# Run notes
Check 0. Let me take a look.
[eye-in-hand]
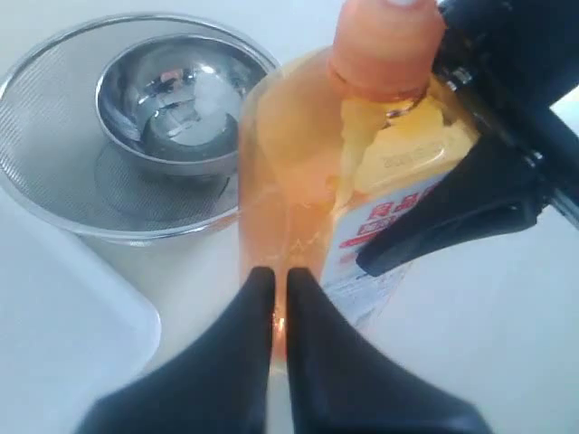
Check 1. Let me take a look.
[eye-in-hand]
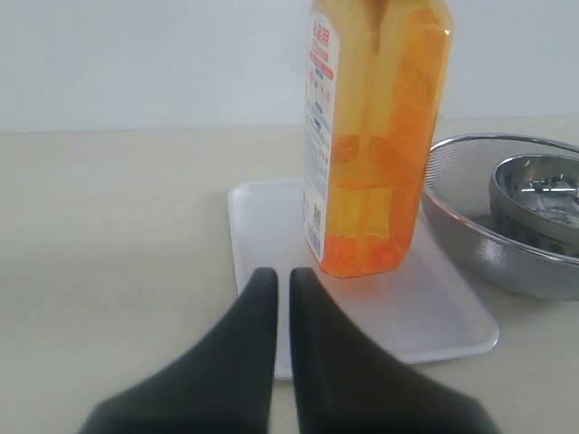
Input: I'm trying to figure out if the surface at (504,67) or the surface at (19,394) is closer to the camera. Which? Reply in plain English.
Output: The surface at (19,394) is closer to the camera.
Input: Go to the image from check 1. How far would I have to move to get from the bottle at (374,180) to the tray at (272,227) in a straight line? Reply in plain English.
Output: Best guess: 17.9cm.
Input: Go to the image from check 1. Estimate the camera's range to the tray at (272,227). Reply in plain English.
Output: Around 46.6cm.
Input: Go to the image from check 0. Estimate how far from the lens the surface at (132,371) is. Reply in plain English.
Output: Depth: 29.3cm.
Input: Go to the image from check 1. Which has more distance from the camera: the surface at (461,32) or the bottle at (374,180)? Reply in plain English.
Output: The surface at (461,32) is further.
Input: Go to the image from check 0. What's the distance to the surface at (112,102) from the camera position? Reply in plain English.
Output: It's about 34.0cm away.
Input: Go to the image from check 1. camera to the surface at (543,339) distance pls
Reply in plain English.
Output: About 35.2cm from the camera.
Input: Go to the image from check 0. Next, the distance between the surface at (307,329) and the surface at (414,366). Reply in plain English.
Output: ~26.8cm
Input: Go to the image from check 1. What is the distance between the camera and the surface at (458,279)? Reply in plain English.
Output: 40.6cm from the camera.
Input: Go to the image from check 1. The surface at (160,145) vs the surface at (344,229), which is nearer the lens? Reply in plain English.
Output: It looks like the surface at (344,229) is nearer.
